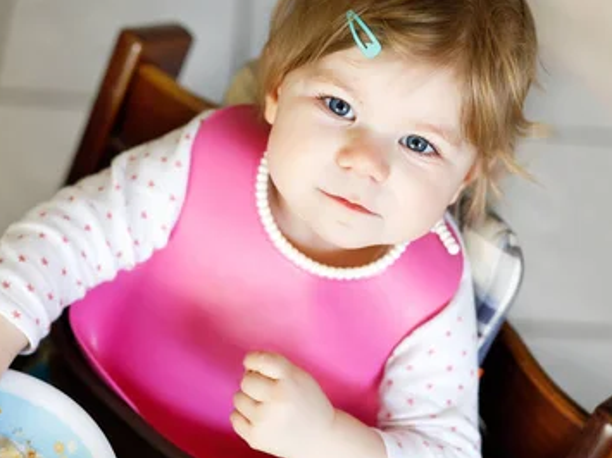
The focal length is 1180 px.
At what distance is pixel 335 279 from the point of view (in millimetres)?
877

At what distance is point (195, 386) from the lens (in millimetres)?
877

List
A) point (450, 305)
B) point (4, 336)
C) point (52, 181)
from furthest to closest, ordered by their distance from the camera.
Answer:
point (52, 181) > point (450, 305) > point (4, 336)

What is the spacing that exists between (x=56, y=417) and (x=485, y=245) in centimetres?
39

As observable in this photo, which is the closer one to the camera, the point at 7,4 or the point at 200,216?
the point at 200,216

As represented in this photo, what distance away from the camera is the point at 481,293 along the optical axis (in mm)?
921

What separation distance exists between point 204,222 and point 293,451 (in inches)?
9.4

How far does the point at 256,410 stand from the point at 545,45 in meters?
1.38

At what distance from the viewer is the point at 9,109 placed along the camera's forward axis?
67.6 inches

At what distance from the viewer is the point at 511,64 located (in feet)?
2.55

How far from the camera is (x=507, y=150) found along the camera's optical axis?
2.72 ft

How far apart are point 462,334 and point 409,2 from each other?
25 cm

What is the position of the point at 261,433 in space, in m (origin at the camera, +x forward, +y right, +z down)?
(0.70, -0.03, 0.12)

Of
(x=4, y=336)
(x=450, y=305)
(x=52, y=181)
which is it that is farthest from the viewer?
(x=52, y=181)

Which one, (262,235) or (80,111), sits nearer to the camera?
(262,235)

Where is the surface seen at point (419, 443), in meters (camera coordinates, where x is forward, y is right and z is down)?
(0.79, 0.08, 0.14)

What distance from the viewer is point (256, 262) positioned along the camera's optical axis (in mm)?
890

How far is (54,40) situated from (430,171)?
1.17 metres

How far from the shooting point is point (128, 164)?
0.89 m

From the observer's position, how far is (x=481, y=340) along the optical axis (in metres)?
0.91

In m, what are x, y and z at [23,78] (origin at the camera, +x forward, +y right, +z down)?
(1.76, -0.42, -0.23)

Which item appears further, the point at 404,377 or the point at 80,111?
the point at 80,111

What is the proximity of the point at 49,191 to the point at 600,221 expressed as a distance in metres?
0.79
